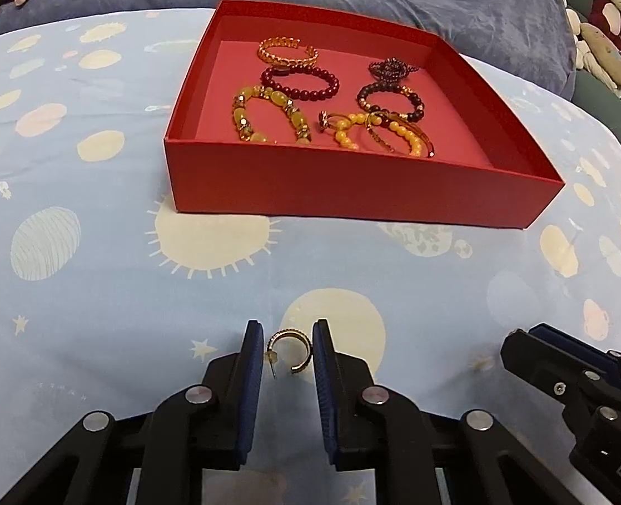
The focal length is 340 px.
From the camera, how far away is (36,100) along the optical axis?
0.678ft

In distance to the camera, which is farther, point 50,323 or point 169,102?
point 169,102

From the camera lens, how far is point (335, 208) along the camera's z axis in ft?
0.593

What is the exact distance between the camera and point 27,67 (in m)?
0.236

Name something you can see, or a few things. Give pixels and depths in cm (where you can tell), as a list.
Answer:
- red box [364,188]: 17.0 cm
- small gold hoop earring [290,351]

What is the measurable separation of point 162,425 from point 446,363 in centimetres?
13.4

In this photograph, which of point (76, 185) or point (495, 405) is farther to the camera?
point (76, 185)

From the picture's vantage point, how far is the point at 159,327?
13.7 cm

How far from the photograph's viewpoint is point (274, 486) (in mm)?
110

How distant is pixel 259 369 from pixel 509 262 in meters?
0.178

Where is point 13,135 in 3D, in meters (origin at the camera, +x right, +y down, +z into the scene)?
(-0.231, -0.090, 0.180)

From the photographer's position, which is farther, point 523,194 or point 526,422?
point 523,194

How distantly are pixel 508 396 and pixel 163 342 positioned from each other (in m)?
0.173

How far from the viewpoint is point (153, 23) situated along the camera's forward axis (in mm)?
317

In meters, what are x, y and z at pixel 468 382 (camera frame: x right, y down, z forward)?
(0.080, 0.065, 0.149)

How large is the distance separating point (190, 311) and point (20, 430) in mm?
102

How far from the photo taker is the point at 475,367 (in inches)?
6.09

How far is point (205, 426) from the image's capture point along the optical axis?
0.071 meters
